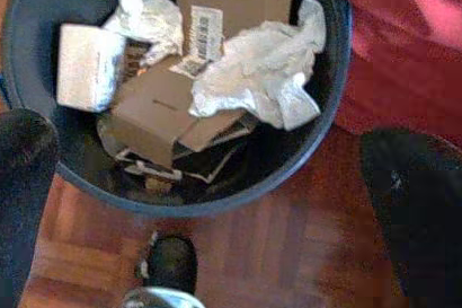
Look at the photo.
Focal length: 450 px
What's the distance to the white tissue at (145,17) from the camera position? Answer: 51.9 centimetres
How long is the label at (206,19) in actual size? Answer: 5.7 centimetres
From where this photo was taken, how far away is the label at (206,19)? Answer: 49.9 centimetres
